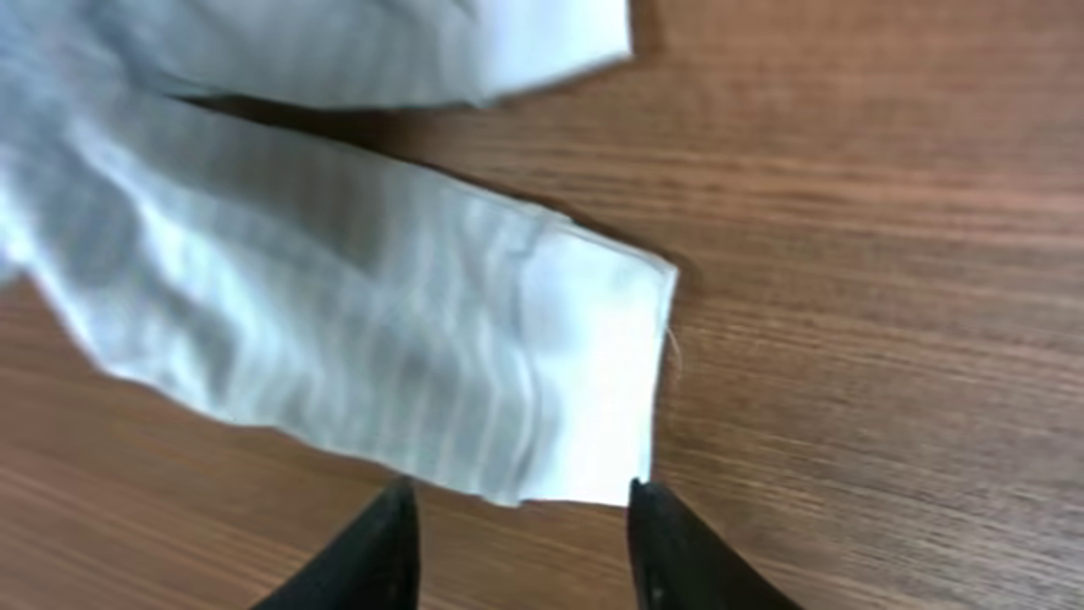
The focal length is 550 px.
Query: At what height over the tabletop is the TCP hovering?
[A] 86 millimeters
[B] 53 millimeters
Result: [B] 53 millimeters
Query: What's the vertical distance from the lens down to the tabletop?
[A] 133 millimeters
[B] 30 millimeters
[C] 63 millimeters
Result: [A] 133 millimeters
